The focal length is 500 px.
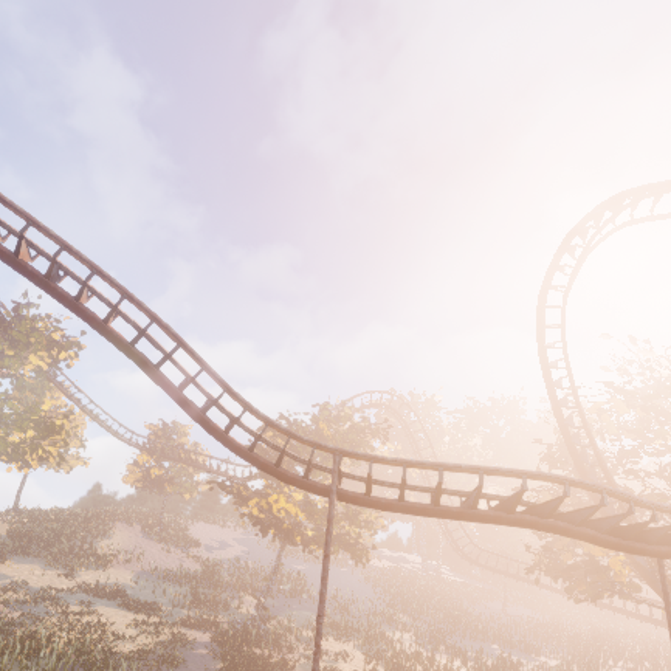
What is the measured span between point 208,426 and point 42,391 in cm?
4507

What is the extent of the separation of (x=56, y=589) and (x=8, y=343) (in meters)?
17.9

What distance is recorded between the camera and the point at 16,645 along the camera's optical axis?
63.8ft

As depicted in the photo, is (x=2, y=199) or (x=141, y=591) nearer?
(x=2, y=199)

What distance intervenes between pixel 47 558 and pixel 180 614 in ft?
44.3

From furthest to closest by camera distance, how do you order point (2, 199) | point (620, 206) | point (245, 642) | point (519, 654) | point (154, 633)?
point (519, 654)
point (245, 642)
point (154, 633)
point (620, 206)
point (2, 199)

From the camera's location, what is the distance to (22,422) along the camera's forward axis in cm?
3316

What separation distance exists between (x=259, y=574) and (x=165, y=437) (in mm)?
20091

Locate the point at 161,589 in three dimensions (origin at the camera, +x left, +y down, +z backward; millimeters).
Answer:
(13401, 19610, -35433)

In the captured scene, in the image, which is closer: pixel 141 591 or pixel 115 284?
pixel 115 284

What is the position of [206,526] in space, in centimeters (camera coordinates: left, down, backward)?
(1716, 2533, -6208)

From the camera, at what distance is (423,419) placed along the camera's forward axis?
71.7 metres

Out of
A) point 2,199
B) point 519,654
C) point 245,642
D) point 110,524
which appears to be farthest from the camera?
point 110,524

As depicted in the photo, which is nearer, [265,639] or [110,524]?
[265,639]

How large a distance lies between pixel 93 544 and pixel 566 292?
135ft

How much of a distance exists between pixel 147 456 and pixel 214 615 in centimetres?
2353

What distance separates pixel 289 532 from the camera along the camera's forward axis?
28.2 meters

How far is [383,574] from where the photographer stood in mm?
56239

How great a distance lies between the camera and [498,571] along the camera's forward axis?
1848 inches

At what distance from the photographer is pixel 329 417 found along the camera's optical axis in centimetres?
3384

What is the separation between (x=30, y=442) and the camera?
113 feet

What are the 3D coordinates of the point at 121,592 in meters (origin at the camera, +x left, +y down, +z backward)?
(15.10, 18.19, -32.11)

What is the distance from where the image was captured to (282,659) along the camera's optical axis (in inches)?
1029
